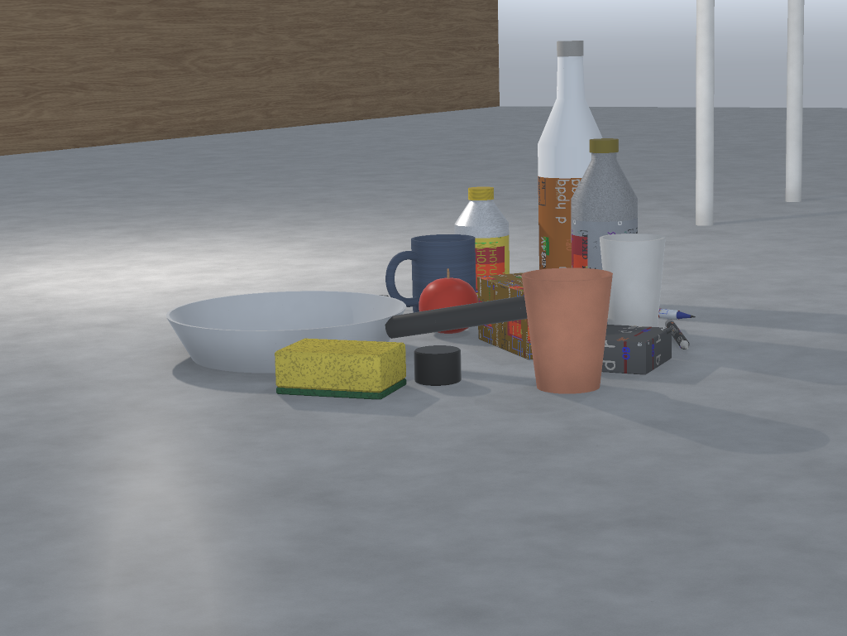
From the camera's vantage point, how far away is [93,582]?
0.978m

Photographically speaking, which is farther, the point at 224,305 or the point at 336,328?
the point at 224,305

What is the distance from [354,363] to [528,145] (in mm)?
3153

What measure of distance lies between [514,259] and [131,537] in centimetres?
129.3

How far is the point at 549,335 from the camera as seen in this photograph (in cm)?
143.8

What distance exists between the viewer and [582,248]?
66.82 inches

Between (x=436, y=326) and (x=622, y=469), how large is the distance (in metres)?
0.413

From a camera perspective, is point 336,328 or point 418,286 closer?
point 336,328

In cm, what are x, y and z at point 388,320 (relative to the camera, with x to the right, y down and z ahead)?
(-3.4, 0.2, 160.0)

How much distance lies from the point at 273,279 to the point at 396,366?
0.722m

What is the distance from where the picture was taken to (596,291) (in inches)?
56.27

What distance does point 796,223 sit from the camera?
8.633ft

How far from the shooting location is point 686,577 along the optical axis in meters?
0.960

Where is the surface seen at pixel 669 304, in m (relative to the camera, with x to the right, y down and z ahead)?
(0.283, -0.016, 1.899)

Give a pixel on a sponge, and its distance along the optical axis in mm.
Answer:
[341,368], 1450 mm

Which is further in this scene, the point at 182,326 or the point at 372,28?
the point at 372,28

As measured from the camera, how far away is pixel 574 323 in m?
1.430

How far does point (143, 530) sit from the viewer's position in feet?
3.539
